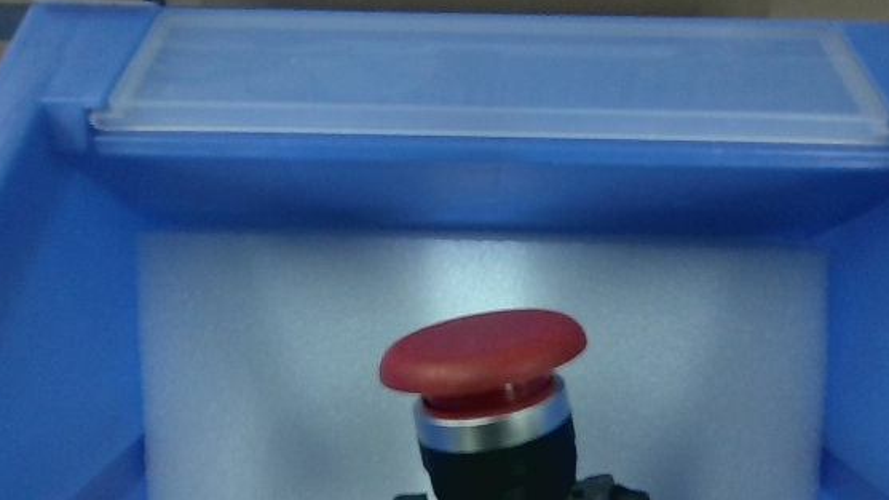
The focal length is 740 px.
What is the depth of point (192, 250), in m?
0.186
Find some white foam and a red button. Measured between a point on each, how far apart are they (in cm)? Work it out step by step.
White foam: at (280, 448), depth ≈ 19.4 cm
Red button: at (485, 352), depth ≈ 13.8 cm
Offset in the image plane ≈ 6.1 cm
Depth offset = 19.4 − 13.8 = 5.6 cm
Total distance = √(offset in the image plane² + depth offset²) = √(6.1² + 5.6²) = 8.3 cm
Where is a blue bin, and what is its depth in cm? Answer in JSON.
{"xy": [125, 120], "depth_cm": 14.4}
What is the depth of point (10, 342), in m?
0.134
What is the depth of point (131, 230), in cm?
17.9
